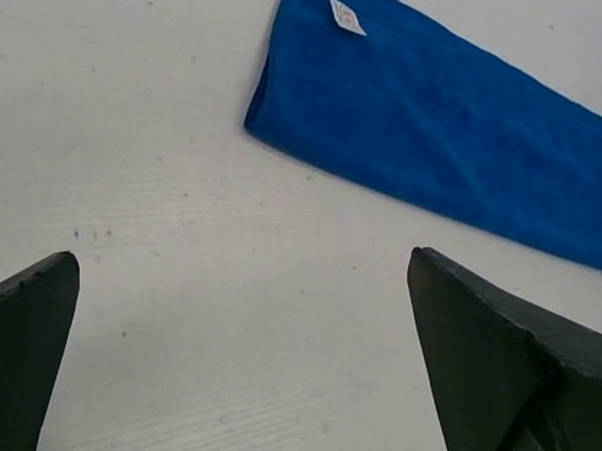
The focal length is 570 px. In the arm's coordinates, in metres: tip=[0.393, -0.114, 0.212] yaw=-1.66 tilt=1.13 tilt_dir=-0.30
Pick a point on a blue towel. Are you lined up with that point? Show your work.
Blue towel: pixel (405, 110)
Where the gripper would land if lowered vertically: (114, 281)
Error right in the picture ≈ 0.211 m
Error up in the picture ≈ 0.134 m
Picture right, in the arm's axes = (cos(yaw), sin(yaw)) = (cos(-1.66), sin(-1.66)) = (-0.089, -0.996)
Picture up, in the arm's axes = (-sin(yaw), cos(yaw)) = (0.996, -0.089)
Move = error right · picture right + error up · picture up = 0.211 · (-0.089, -0.996) + 0.134 · (0.996, -0.089) = (0.115, -0.222) m
Target = tip + move = (0.393, -0.114) + (0.115, -0.222) = (0.508, -0.336) m
Length of the move = √(0.115² + (-0.222)²) = 0.250 m
Lined up (within 0.02 m)? 0.250 ≥ 0.02, so no
